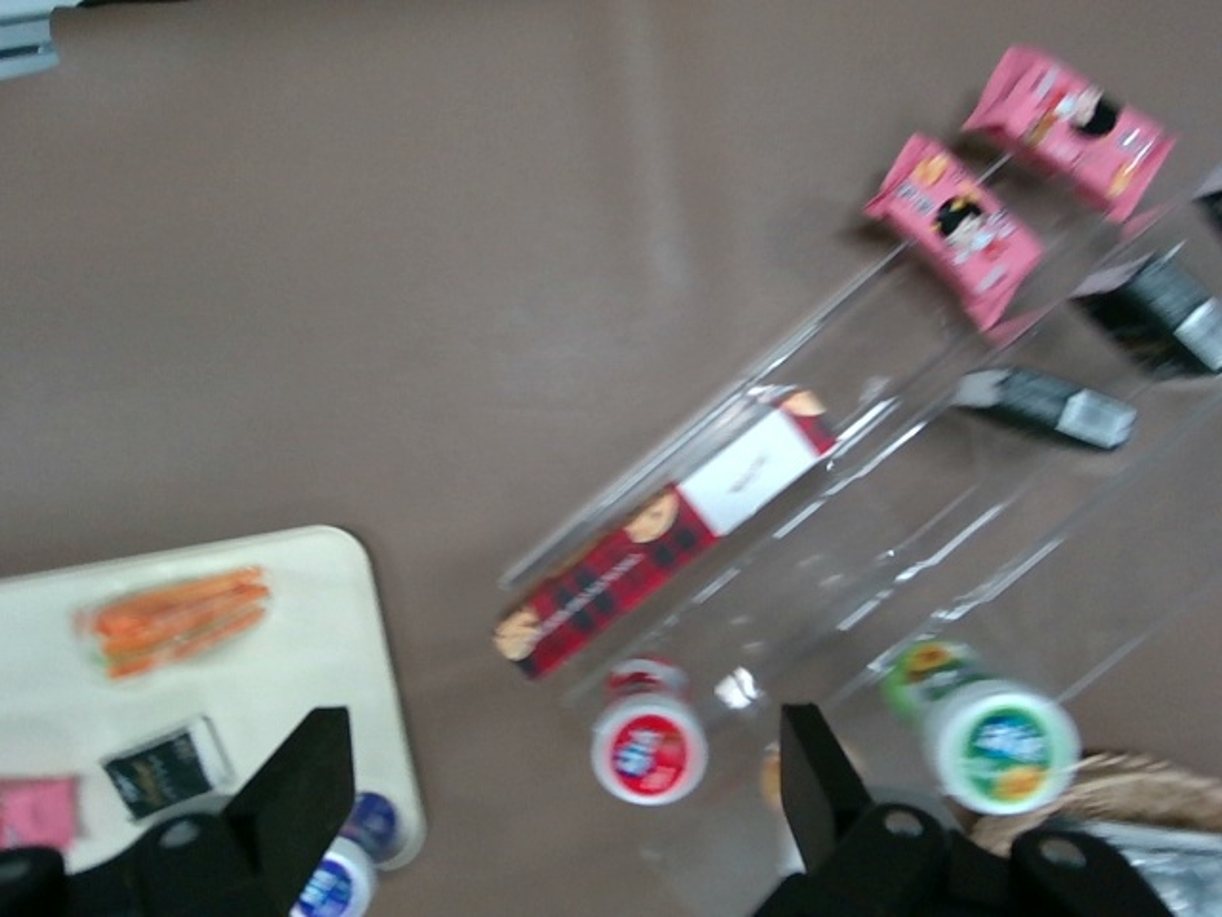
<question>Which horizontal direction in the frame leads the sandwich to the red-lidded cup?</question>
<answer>right</answer>
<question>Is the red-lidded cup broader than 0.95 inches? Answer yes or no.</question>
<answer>Yes.</answer>
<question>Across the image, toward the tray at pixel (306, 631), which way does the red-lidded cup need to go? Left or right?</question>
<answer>left</answer>
